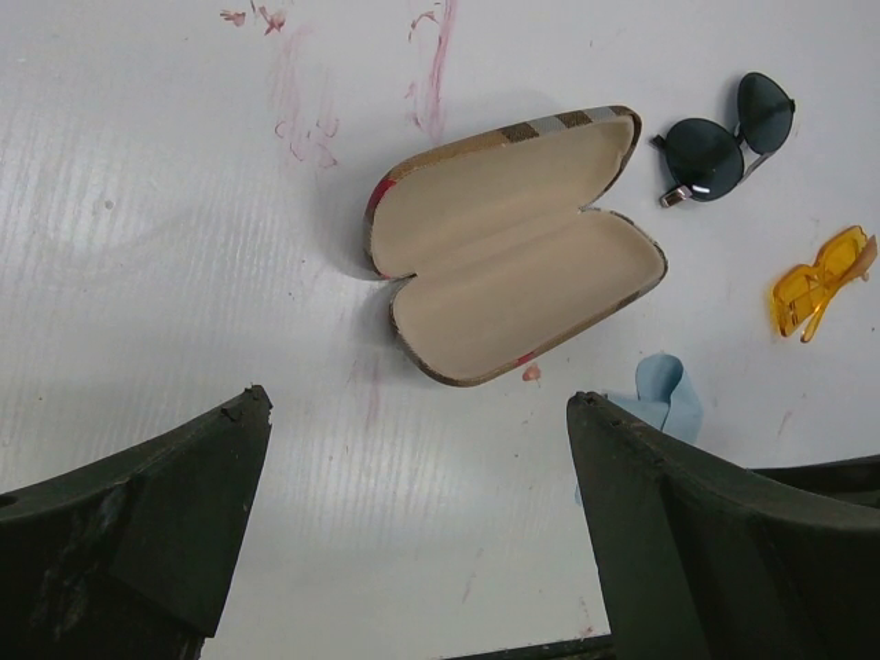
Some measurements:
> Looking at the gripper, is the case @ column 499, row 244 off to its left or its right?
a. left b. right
b. right
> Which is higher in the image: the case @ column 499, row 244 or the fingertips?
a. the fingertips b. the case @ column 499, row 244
b. the case @ column 499, row 244
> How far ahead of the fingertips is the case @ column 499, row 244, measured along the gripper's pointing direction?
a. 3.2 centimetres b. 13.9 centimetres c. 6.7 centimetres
b. 13.9 centimetres
